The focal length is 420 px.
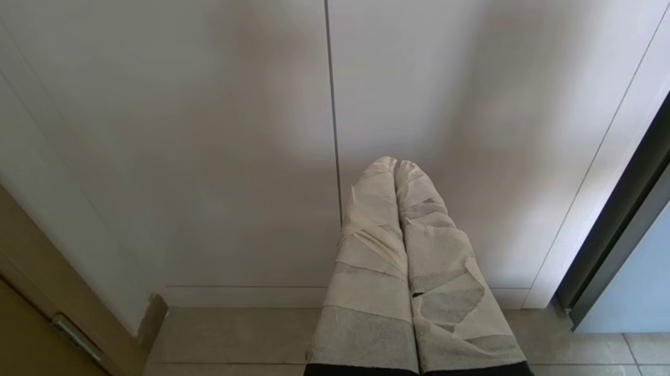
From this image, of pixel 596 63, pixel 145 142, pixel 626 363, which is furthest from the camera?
pixel 626 363

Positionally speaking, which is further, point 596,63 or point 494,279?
point 494,279

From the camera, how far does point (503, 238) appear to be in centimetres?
89.4

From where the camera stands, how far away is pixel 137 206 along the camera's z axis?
84.3 centimetres

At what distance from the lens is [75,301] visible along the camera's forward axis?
0.766m

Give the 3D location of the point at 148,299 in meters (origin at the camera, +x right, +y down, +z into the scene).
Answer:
(-0.447, 0.267, 1.041)

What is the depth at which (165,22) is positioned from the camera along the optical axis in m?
0.590

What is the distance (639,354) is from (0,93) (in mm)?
1379

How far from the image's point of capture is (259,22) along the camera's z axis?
0.588 metres

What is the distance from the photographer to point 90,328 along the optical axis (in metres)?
0.806

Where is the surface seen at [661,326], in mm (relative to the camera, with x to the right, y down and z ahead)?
(785, 333, 980)

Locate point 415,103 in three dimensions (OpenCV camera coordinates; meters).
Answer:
(0.126, -0.134, 0.671)

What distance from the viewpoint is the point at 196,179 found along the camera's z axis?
2.606 ft

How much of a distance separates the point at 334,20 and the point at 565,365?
37.47 inches

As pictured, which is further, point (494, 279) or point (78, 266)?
point (494, 279)

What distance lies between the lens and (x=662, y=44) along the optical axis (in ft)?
1.922

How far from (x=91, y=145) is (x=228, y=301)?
52.3 centimetres

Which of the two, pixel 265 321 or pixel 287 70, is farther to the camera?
pixel 265 321

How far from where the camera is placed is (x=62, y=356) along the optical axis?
756 mm

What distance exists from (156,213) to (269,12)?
480mm

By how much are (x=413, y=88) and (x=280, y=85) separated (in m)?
0.202

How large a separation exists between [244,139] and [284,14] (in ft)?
0.751

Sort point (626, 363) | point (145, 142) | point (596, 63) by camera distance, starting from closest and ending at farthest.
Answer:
1. point (596, 63)
2. point (145, 142)
3. point (626, 363)
